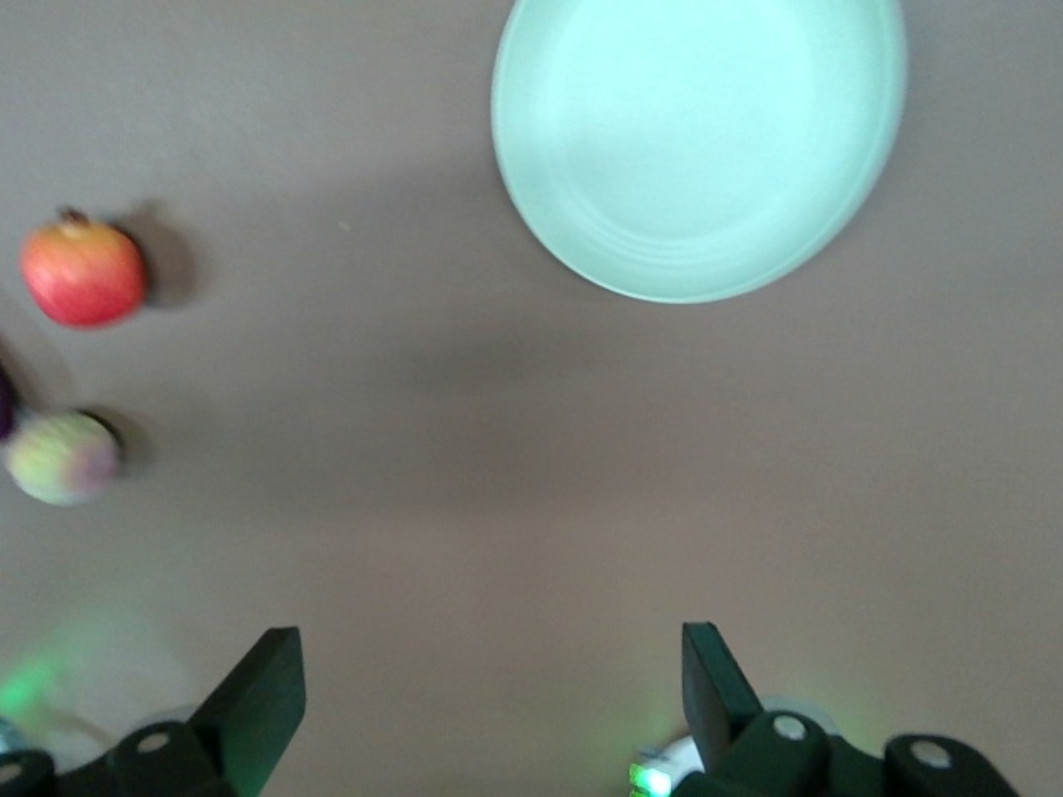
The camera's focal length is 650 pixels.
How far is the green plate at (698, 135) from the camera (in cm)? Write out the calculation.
Real size: about 22.5 cm
Edges: (495, 151), (891, 151)
Apparent size = 891 - 495 = 396 px
Depth = focal length * real size / apparent size = 650 * 22.5 / 396 = 36.9 cm
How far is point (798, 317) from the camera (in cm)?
42.2
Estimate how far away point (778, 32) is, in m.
0.350
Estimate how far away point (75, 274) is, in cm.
44.7
